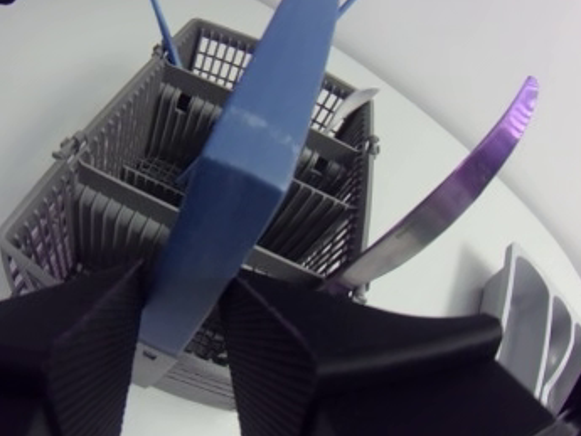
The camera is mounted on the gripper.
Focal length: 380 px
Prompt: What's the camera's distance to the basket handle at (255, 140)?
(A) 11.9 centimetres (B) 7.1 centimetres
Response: B

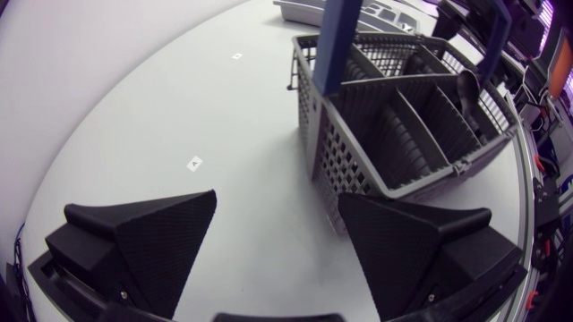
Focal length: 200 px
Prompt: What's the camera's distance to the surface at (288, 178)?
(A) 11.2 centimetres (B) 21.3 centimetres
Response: B

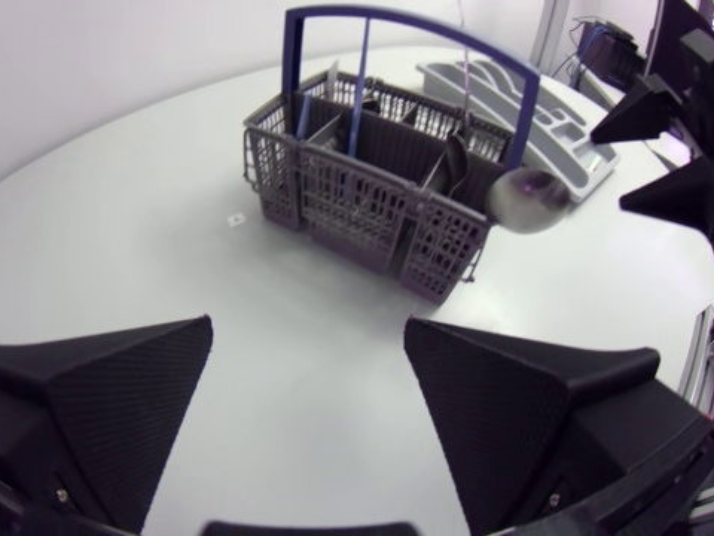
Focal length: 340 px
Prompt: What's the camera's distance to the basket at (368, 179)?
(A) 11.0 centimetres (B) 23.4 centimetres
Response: B

